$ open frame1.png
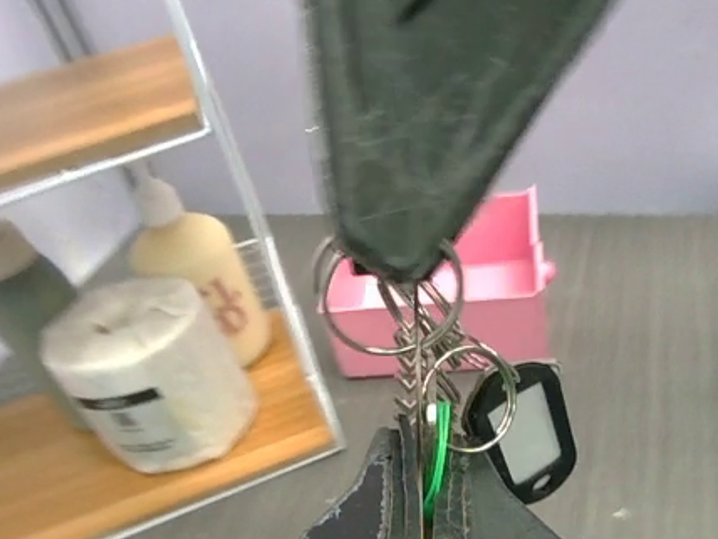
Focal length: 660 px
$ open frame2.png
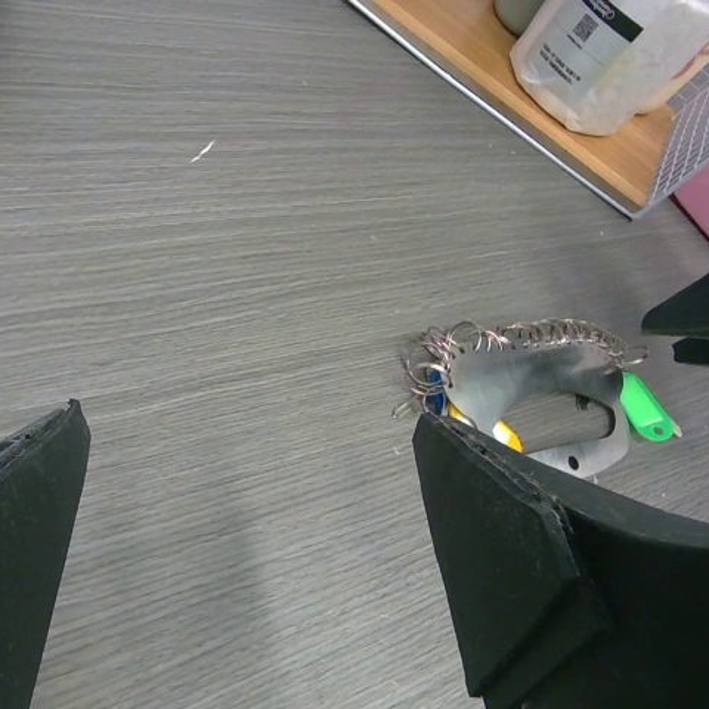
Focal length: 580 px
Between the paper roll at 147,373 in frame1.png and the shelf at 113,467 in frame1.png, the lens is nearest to the paper roll.
